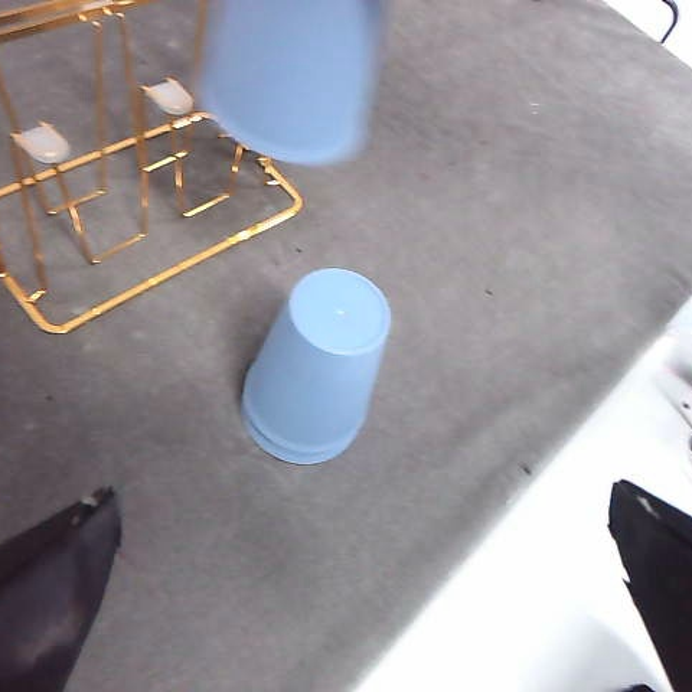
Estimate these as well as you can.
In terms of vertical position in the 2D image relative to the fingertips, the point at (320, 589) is further down.
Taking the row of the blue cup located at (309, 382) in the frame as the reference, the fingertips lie below it.
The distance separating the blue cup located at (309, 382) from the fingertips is 25.1 cm.
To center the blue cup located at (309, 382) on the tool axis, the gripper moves 3.4 cm left and 7.8 cm down.
